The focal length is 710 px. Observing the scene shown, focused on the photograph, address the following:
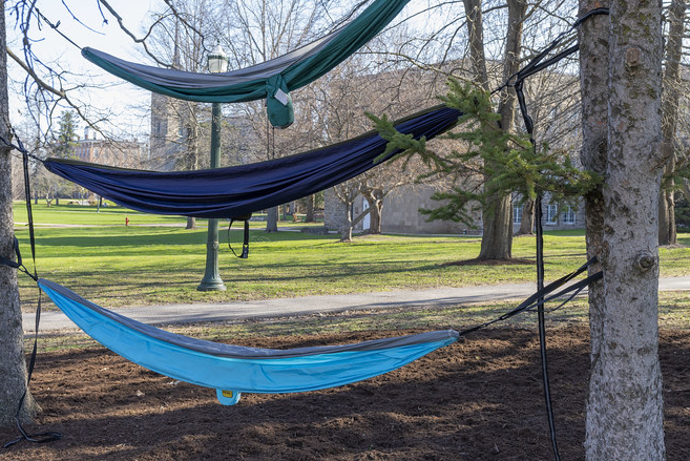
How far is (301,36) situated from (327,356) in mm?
17529

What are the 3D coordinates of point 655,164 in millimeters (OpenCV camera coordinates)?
(1075, -228, 2478)

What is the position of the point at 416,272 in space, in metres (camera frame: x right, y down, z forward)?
(1.34, 0.79, 13.37)

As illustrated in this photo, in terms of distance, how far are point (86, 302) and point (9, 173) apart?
3.76 ft

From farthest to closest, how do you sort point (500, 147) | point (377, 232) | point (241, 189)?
1. point (377, 232)
2. point (241, 189)
3. point (500, 147)

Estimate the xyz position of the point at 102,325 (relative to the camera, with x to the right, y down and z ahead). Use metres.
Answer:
(-1.29, 0.50, 3.75)

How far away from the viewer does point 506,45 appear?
485 inches

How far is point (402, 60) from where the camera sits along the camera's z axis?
12.0 metres

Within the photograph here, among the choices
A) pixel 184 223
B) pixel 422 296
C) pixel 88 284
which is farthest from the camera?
pixel 184 223

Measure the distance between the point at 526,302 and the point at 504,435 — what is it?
1465 millimetres

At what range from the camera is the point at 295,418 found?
4325mm

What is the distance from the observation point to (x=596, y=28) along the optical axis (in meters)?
2.83

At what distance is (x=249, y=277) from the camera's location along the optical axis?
12.9m

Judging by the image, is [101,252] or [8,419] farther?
[101,252]

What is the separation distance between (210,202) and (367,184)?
16233mm

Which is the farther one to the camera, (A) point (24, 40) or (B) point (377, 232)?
(B) point (377, 232)

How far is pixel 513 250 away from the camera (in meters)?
19.5

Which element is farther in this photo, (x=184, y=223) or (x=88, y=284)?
(x=184, y=223)

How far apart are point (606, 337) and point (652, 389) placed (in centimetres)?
24

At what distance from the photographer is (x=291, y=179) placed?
357cm

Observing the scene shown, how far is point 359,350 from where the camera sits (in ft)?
10.1

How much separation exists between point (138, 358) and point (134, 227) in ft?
119

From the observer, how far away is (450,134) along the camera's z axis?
2.66 m
